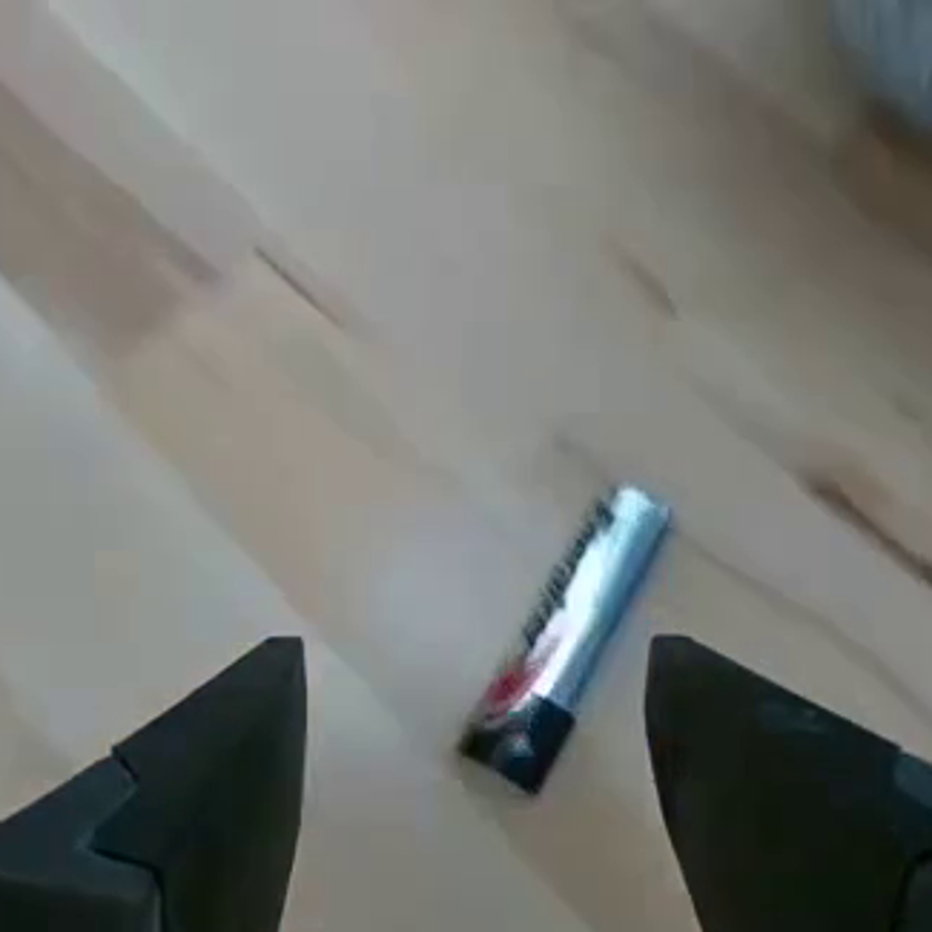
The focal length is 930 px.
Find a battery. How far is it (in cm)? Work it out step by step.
Position in the image: (520, 726)
Edge pixels: (494, 771), (647, 495)
Size in the image = sqrt((647 - 494)**2 + (771 - 495)**2) = 316 px
True size ~ 5.2 cm
Distance from the camera = focal length * true size / size in the image = 930 * 5.2 / 316 = 15.3 cm
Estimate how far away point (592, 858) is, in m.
0.14
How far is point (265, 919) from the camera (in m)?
0.09
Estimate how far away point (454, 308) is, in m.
0.17
